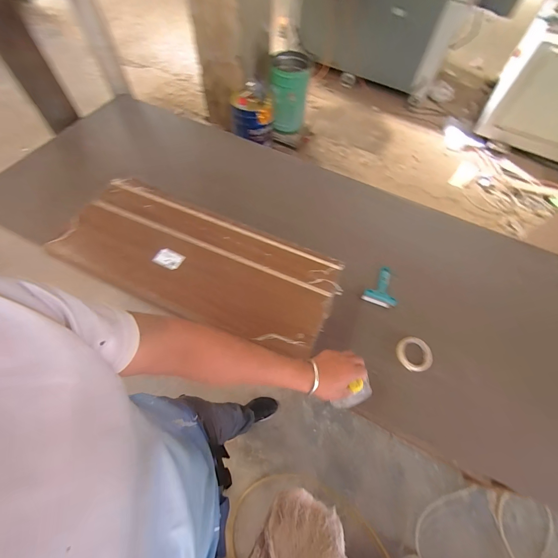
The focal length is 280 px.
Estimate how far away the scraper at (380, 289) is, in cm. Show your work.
Edge pixels: (385, 266), (385, 308)
Physical size ≈ 14.0 cm
Size in the image = 308 - 266 = 42 px
Depth = focal length * physical size / size in the image = 280 * 14.0 / 42 = 93.3 cm
